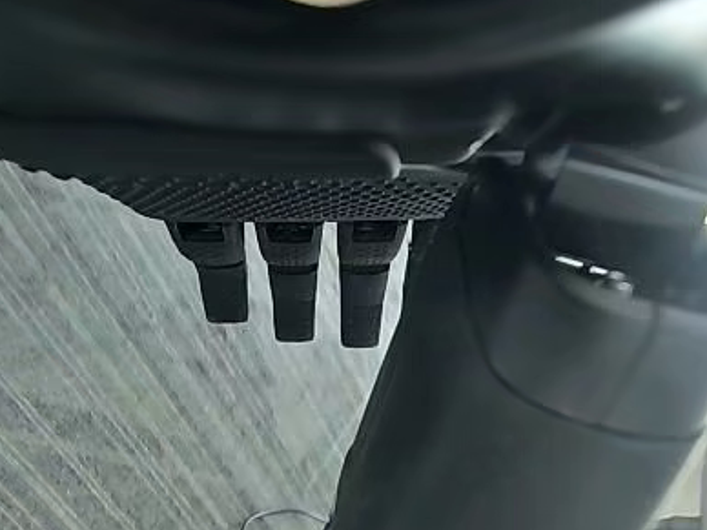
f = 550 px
[INFO] point x=20, y=523 depth (cm): 57
[INFO] point x=104, y=312 observed depth (cm): 69
[INFO] distance between point x=491, y=268 and point x=20, y=523 (cm): 70
[INFO] point x=232, y=290 camera distance (cm): 17
